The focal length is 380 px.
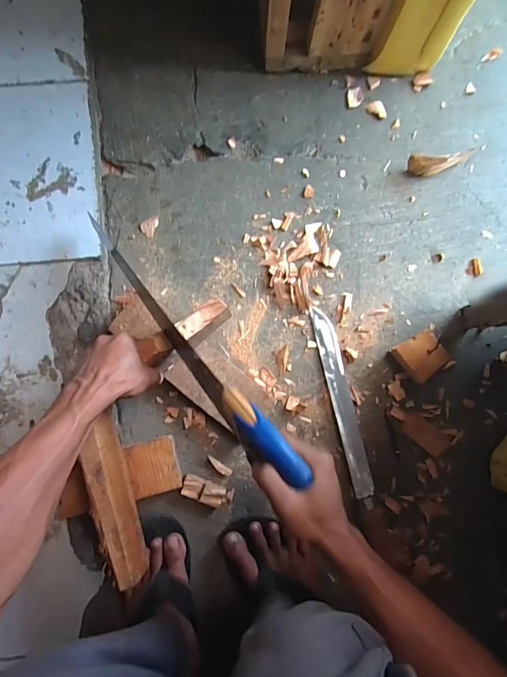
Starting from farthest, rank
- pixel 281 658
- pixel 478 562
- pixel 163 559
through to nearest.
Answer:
pixel 478 562 → pixel 163 559 → pixel 281 658

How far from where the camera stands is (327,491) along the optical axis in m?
0.369

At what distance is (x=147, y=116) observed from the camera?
644 mm

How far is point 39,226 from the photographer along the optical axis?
1.981ft

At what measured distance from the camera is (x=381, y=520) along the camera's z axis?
1.823ft

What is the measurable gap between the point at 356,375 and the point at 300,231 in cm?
24.9

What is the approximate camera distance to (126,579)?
0.447 meters

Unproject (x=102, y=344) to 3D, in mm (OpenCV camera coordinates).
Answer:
(-189, 9, 472)

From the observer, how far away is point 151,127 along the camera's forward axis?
0.642m

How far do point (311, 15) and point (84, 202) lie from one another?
42.9cm

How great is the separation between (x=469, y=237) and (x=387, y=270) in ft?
0.474

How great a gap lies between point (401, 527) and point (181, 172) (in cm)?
66.7

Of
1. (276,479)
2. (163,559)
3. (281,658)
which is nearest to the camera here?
(281,658)

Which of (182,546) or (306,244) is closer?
(182,546)

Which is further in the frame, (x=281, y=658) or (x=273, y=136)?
(x=273, y=136)

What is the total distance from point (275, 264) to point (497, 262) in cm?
36.2

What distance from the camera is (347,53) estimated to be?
0.617 metres

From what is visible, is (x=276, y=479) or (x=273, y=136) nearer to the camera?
(x=276, y=479)

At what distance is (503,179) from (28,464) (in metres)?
0.782

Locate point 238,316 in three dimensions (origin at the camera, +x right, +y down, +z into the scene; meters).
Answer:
(-0.024, -0.034, 0.607)

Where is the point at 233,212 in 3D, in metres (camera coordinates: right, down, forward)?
(-0.032, -0.204, 0.626)

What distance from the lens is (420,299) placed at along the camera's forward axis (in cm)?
61.6

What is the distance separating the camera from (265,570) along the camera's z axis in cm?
52.4
